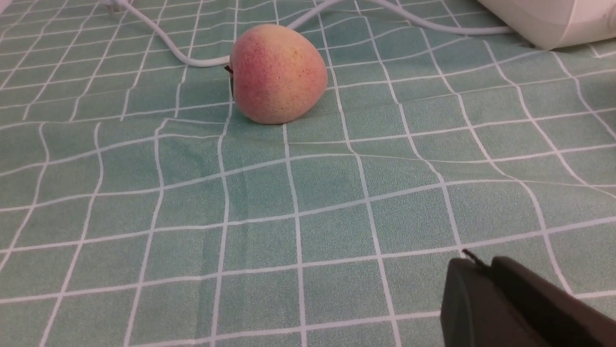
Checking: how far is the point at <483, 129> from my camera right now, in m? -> Around 0.326 m.
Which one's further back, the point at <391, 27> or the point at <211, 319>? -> The point at <391, 27> sits farther back.
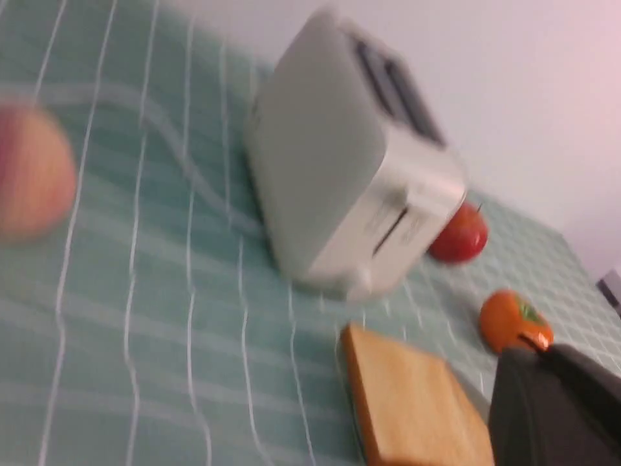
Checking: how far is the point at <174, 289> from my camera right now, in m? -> Around 0.432 m.
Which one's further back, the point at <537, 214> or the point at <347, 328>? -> The point at <537, 214> sits farther back.
